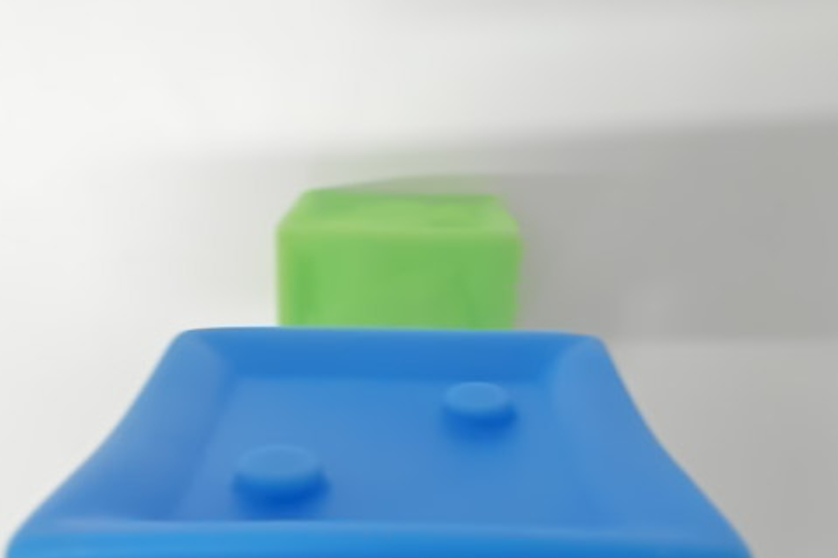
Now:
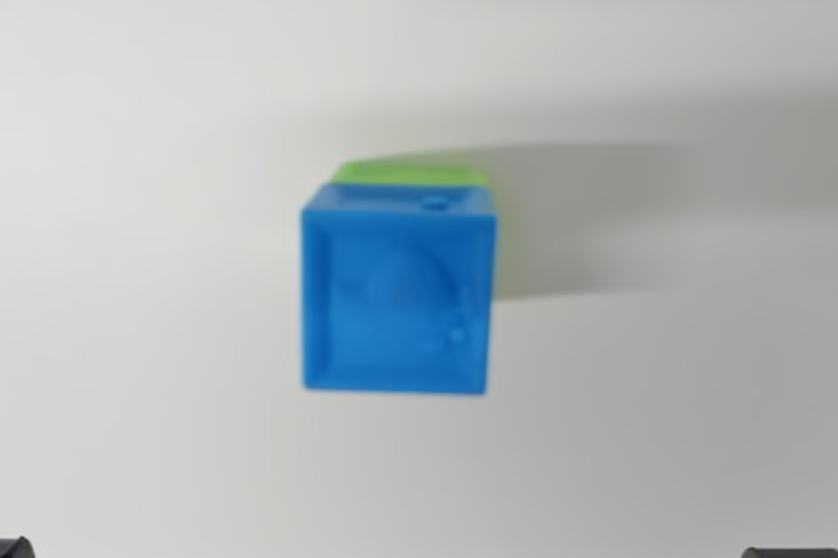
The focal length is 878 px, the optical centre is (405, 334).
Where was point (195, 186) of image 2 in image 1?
[90, 228]
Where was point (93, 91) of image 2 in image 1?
out of view
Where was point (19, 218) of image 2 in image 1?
out of view
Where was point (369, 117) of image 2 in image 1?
[338, 127]
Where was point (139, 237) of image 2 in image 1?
[14, 299]
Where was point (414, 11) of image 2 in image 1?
out of view
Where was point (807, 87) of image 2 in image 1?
out of view
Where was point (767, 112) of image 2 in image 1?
out of view
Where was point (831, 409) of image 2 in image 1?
out of view
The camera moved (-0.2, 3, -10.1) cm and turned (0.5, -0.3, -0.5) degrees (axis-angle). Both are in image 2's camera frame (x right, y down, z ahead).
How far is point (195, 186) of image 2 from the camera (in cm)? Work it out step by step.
In image 1: (90, 228)
Lens distortion: small
Without the rotation = (90, 228) rotated by (-0.5, 0.3, 0.5) degrees = (96, 233)
Disparity in x = 96 - 195 = -99 px
Pixels from centre = 96 - 405 = -309 px
Depth = (focal length * move right - pixels from centre * move ahead) / disparity = (878 * (-0.2) - (-309) * (-10.1)) / (-99) = (-175.6 - 3120.9) / (-99) = -3296.5 / (-99) = 33.3 cm
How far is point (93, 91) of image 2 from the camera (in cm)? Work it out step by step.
In image 1: out of view, so can't triangulate
Depth by eye: about 32.9 cm
